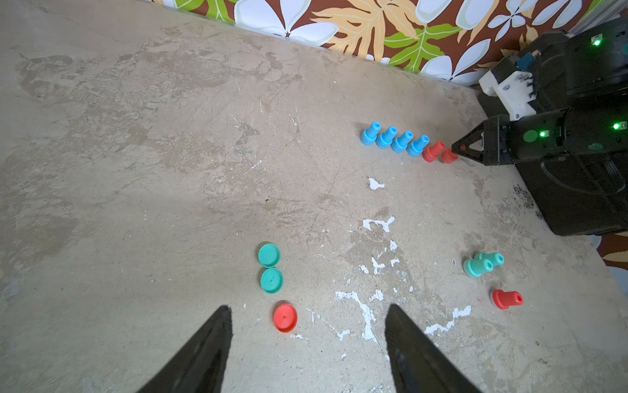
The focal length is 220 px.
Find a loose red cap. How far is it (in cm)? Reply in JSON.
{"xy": [285, 318], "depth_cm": 24.5}
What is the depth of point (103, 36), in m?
0.33
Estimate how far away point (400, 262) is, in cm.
32.2
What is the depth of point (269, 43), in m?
0.45
